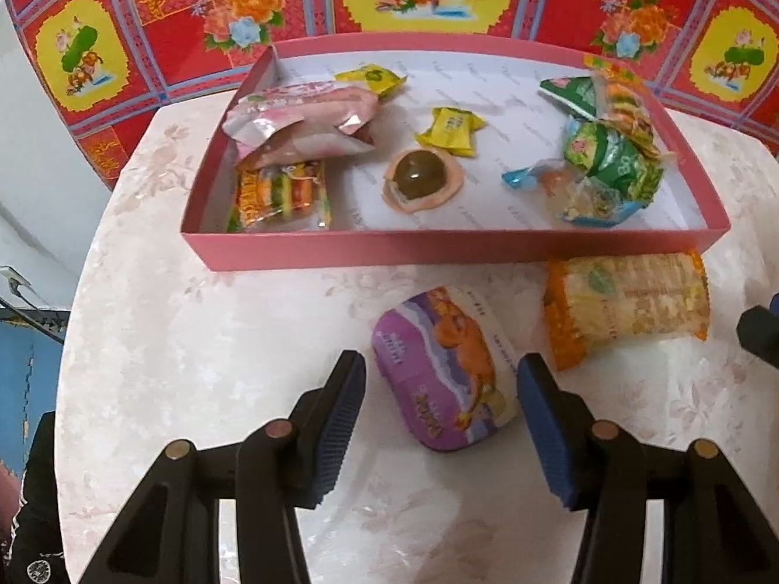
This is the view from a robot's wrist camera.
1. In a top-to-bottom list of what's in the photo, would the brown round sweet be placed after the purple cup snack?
No.
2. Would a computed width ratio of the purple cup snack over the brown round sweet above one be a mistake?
No.
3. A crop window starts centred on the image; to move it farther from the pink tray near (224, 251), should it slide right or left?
Right.
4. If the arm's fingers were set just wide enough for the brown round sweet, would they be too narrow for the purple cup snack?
Yes.
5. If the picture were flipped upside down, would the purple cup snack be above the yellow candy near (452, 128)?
Yes.
